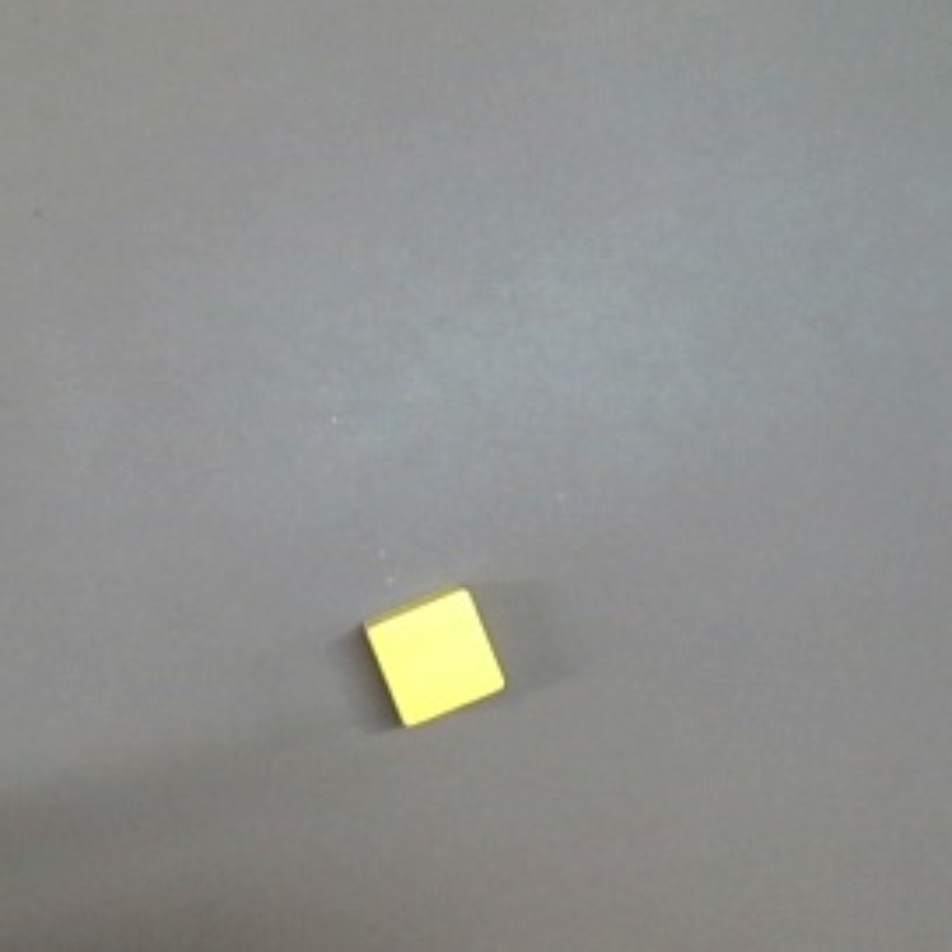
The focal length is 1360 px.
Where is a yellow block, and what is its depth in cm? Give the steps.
Position in the image: (439, 659)
Edge pixels: (414, 603), (457, 710)
Apparent size = sqrt((457 - 414)**2 + (710 - 603)**2) = 115 px
Physical size ~ 5.6 cm
Distance = focal length * physical size / apparent size = 1360 * 5.6 / 115 = 66.2 cm
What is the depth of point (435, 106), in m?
0.648
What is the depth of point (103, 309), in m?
0.653
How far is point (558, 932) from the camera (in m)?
0.688
